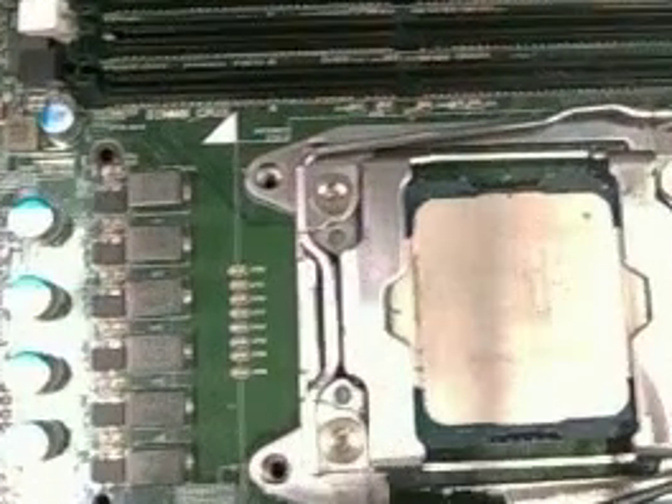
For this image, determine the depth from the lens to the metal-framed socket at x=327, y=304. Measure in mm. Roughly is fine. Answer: about 196 millimetres
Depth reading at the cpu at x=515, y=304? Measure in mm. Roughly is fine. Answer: about 193 millimetres
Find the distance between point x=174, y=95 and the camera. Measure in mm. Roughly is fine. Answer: about 203 millimetres
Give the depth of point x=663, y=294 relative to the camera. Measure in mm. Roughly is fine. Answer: about 196 millimetres
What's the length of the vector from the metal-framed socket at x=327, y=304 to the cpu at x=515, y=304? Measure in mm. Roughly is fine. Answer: about 36 millimetres
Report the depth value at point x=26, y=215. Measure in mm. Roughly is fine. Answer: about 195 millimetres
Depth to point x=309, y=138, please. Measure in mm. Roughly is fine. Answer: about 204 millimetres
